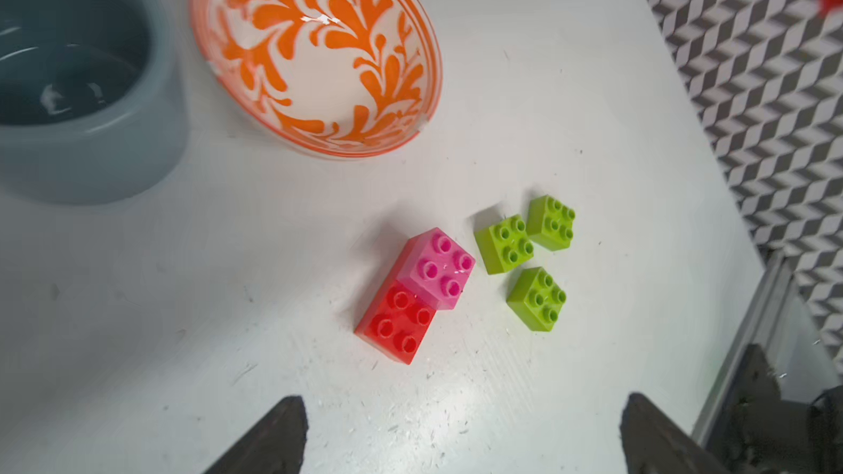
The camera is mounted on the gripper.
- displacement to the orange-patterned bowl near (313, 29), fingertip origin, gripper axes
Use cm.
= left 7.8, up 7.8, forward 17.0
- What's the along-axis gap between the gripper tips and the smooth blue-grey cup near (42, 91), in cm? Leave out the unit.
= 8.7
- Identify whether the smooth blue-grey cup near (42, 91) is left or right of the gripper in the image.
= left
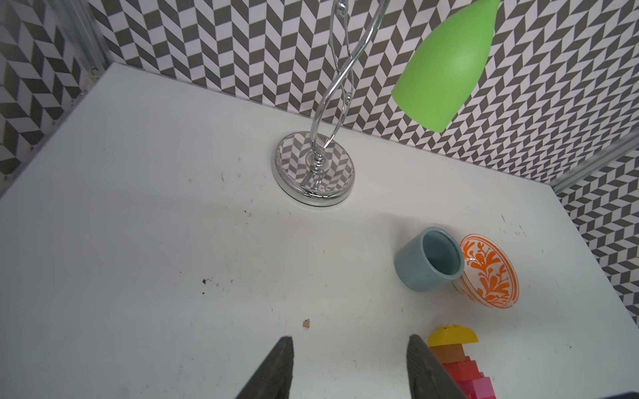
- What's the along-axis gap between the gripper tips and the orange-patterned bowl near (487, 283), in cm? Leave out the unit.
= 23.9
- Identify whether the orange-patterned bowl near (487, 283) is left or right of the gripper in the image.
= right
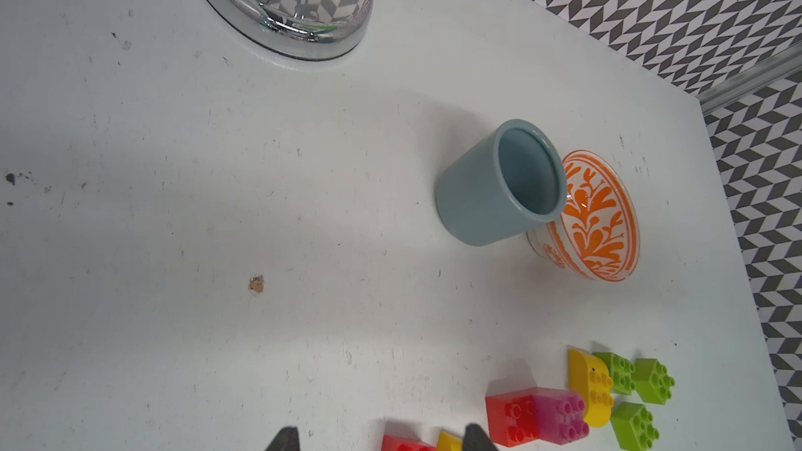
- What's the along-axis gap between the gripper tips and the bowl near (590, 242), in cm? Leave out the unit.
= 24.1
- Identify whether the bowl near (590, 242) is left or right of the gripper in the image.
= right
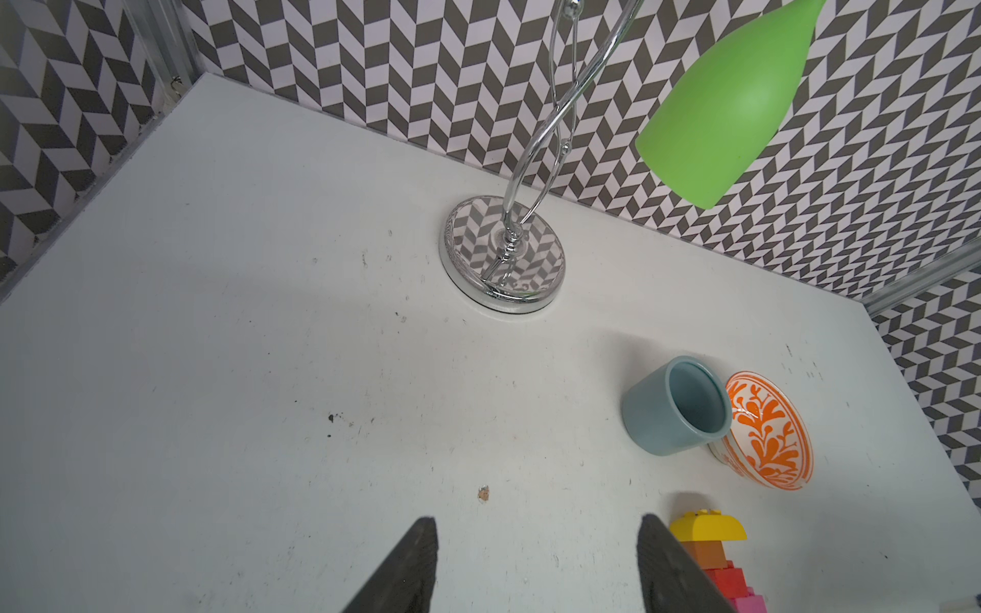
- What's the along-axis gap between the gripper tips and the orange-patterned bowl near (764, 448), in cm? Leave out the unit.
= 22.7
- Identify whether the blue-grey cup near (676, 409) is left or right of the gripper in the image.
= right
